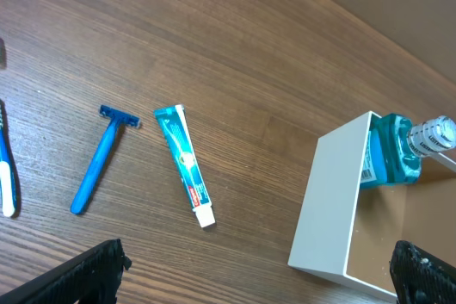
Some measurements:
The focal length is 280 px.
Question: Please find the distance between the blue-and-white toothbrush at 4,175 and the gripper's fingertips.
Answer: 27.0 centimeters.

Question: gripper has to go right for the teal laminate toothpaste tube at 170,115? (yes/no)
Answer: No.

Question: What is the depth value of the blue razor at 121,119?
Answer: 29.6 centimeters.

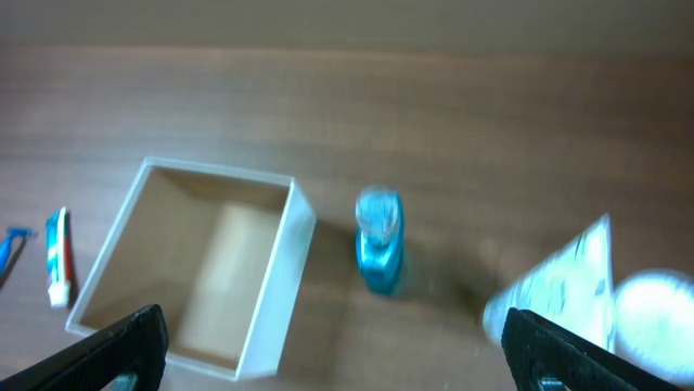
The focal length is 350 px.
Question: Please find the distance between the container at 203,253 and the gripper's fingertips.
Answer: 40.1 centimeters.

